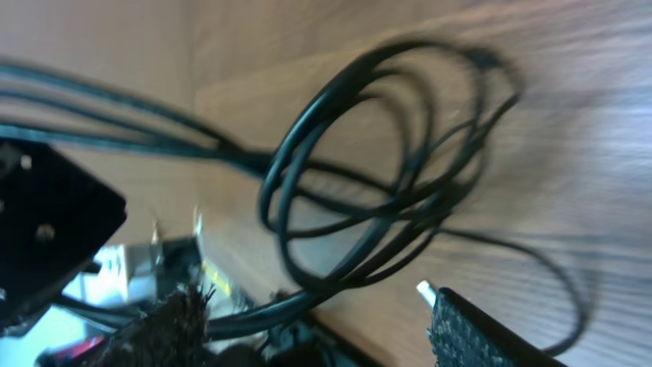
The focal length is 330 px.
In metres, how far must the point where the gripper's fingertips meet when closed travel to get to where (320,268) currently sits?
0.38

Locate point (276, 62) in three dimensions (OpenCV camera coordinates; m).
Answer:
(-0.072, -0.183, 0.507)

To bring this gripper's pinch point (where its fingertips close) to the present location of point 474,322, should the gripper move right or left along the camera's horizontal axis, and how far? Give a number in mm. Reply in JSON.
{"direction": "right", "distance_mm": 33}

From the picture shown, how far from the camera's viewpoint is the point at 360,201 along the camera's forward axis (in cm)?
38.7

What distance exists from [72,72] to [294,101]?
52.4cm

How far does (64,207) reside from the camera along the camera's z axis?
0.16 metres

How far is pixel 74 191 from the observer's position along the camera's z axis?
167 mm

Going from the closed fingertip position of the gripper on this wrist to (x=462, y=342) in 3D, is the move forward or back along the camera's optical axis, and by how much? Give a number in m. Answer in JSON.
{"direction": "back", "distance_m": 0.018}

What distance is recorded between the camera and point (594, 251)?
8.53 inches

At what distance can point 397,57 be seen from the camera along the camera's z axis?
0.33 meters

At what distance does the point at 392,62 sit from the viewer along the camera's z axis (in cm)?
33.4

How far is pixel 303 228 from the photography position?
483mm

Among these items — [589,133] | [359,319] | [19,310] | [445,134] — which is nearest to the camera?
[19,310]

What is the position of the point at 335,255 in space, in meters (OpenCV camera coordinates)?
(0.016, 0.096, 0.432)

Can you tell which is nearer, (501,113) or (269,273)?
(501,113)

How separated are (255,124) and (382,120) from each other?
29.3 centimetres

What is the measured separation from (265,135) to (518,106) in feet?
1.28

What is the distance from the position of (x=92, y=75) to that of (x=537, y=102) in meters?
0.81

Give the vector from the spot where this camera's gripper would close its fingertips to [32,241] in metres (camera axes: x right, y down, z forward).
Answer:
(-0.129, -0.009, 0.050)

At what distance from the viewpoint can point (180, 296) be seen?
80mm

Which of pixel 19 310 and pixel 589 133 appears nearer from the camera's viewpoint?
pixel 19 310

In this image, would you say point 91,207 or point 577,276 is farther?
point 577,276

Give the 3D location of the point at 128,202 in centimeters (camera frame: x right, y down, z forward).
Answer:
(-45.4, 4.8, 76.7)

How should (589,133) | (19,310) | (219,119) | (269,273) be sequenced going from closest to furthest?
1. (19,310)
2. (589,133)
3. (269,273)
4. (219,119)

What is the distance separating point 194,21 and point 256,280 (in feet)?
2.02

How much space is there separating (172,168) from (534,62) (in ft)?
2.58

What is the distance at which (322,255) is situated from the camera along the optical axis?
454mm
